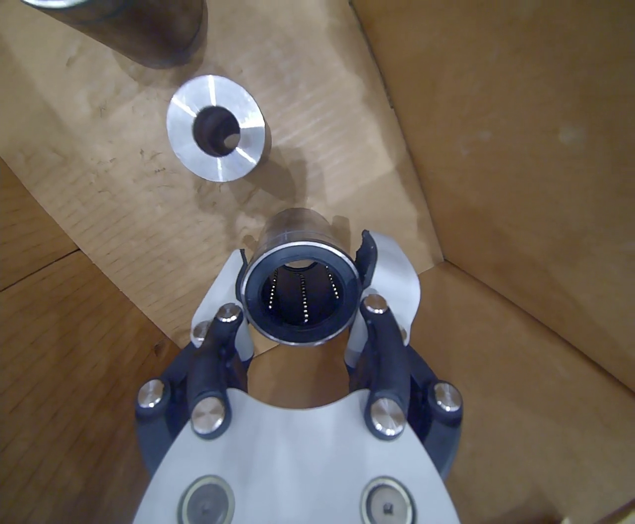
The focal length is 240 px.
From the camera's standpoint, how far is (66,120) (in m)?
0.122

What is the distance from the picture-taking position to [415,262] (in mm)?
174

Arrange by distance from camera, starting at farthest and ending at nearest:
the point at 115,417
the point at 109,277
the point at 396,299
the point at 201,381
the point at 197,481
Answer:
the point at 109,277, the point at 115,417, the point at 396,299, the point at 201,381, the point at 197,481

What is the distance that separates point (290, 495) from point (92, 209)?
0.588 feet

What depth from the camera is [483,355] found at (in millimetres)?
110

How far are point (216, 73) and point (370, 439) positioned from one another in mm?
167

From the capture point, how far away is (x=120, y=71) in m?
0.116

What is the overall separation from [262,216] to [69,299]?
12.2cm

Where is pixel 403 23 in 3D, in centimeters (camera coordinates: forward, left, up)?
(8.9, -3.9, 9.3)

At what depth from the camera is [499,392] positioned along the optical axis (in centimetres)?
9.4

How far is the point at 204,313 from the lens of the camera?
0.093 m

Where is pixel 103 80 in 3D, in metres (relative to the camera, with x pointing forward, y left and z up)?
(0.117, 0.108, 0.092)

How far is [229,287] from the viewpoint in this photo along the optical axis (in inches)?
4.00

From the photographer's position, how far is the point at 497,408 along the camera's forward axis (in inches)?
3.55

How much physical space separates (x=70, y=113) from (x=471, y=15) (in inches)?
7.50

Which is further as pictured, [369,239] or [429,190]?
[429,190]

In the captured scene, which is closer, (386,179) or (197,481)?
(197,481)

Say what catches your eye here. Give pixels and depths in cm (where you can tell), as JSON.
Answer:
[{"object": "silver ring", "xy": [218, 133]}, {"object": "dark linear bearing", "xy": [293, 231], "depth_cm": 10.3}, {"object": "dark cylinder", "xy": [148, 30], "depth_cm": 8.0}, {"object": "box floor", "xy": [99, 164], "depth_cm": 13.3}]
